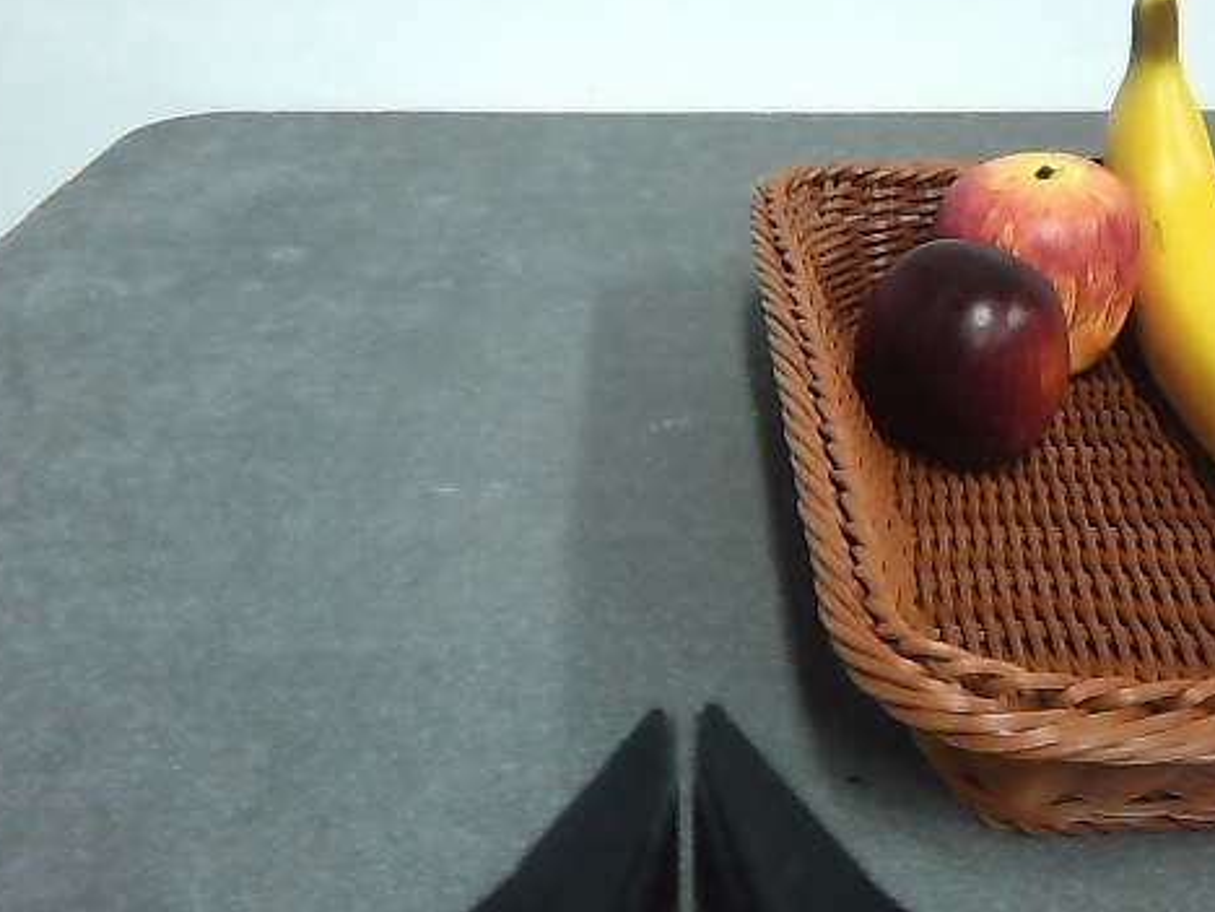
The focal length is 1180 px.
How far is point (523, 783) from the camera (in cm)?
26.7
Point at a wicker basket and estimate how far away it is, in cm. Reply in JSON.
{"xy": [1057, 695], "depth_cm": 20.8}
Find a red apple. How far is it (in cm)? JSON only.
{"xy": [1044, 235], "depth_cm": 36.7}
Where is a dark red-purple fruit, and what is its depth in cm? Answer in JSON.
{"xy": [959, 349], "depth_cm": 33.2}
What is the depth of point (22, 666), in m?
0.297
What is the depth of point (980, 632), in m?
0.299
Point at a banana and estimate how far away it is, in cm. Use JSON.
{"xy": [1213, 289], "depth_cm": 37.1}
